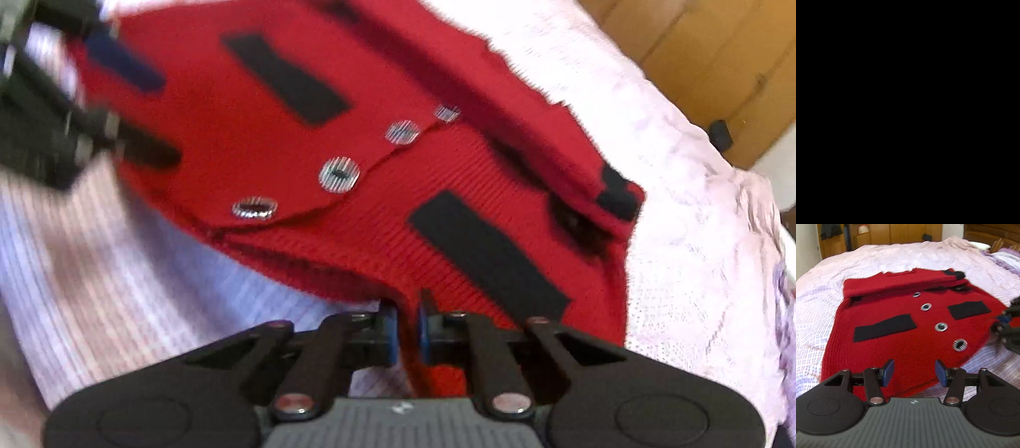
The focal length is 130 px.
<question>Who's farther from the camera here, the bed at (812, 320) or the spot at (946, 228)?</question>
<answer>The spot at (946, 228) is further away.</answer>
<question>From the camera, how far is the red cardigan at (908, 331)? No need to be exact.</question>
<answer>Close to 23 cm.</answer>
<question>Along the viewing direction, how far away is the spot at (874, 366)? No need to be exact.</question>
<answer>It's about 18 cm away.</answer>
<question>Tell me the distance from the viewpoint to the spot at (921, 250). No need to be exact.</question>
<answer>It's about 81 cm away.</answer>
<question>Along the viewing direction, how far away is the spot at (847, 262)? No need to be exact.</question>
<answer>Maybe 69 cm.</answer>
